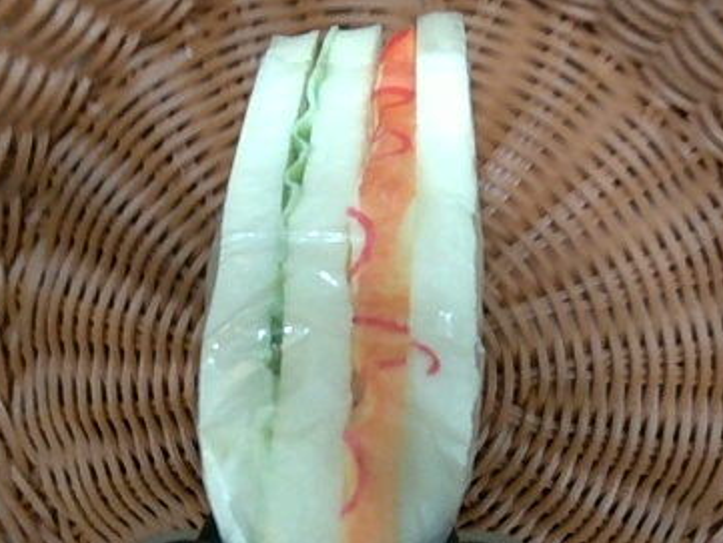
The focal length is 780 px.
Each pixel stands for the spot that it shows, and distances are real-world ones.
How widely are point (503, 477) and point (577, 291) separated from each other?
0.06m

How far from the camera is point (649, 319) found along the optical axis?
0.688ft

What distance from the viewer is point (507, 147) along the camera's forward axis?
207 mm

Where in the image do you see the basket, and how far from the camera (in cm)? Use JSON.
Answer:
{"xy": [713, 159], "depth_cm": 20.4}

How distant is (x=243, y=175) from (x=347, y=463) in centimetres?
6.1

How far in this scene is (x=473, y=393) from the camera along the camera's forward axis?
13.7cm

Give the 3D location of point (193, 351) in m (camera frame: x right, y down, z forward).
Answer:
(-0.047, 0.023, 0.224)

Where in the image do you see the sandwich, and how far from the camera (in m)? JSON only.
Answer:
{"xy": [347, 361], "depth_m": 0.137}

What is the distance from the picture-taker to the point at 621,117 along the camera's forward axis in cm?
20.4

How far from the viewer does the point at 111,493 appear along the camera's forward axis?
0.777 feet

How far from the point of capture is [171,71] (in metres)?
0.21

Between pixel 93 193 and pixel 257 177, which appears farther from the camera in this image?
pixel 93 193

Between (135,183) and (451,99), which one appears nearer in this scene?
(451,99)

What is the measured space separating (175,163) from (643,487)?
16.1 cm

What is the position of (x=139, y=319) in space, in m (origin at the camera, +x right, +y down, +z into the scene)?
(-0.064, 0.014, 0.226)

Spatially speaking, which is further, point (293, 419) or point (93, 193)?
point (93, 193)

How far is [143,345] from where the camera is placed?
0.744 ft

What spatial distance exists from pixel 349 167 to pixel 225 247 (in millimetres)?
28

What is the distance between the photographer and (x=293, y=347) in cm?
13.9
